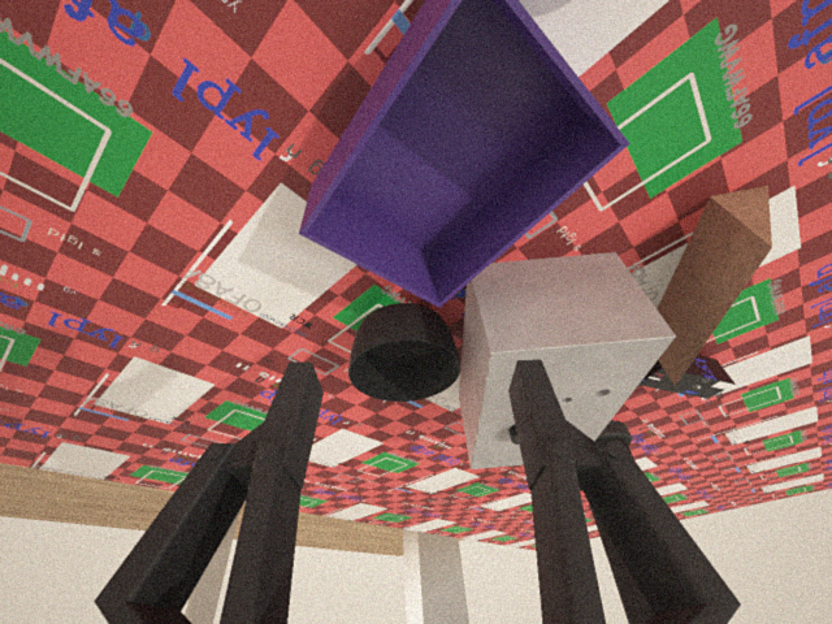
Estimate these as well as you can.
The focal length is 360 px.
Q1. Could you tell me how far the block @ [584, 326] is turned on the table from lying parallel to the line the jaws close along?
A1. About 88°.

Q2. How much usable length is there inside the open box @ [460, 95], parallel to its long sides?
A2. About 11.8 centimetres.

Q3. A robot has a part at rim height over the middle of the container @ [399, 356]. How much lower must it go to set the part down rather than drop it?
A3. About 3.9 centimetres.

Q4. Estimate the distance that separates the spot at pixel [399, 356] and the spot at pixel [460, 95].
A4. About 21.8 centimetres.

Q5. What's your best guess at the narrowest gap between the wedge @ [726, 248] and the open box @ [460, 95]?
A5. About 11.5 centimetres.

